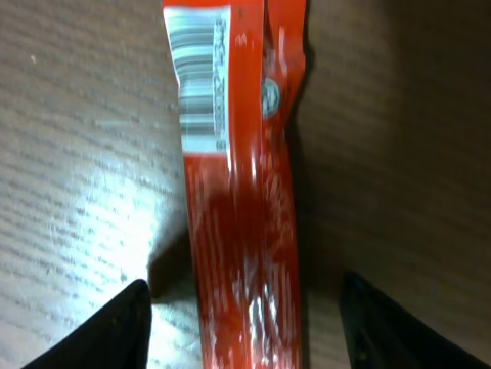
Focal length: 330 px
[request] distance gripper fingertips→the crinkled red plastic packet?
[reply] I estimate 2.7 inches.
